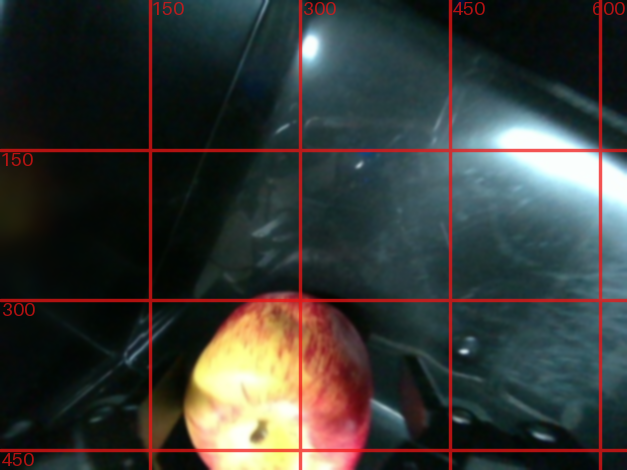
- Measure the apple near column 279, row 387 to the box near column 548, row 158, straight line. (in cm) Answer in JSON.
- {"answer_cm": 13.6}
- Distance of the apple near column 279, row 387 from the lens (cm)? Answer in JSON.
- {"answer_cm": 11.6}
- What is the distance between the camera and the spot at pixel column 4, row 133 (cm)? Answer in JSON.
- {"answer_cm": 8.3}
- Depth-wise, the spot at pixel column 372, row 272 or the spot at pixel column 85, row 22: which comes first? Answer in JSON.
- {"answer": "spot at pixel column 85, row 22"}
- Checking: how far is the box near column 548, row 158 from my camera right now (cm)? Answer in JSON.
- {"answer_cm": 15.2}
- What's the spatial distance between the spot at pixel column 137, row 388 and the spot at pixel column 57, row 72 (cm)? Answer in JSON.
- {"answer_cm": 9.7}
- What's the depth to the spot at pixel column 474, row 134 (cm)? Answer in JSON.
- {"answer_cm": 15.4}
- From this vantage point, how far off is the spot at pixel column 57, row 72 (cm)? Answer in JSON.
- {"answer_cm": 8.8}
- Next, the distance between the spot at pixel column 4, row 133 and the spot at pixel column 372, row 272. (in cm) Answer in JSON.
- {"answer_cm": 13.8}
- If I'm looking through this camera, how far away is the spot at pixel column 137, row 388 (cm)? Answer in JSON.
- {"answer_cm": 12.7}
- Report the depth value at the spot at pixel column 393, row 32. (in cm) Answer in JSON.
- {"answer_cm": 15.0}
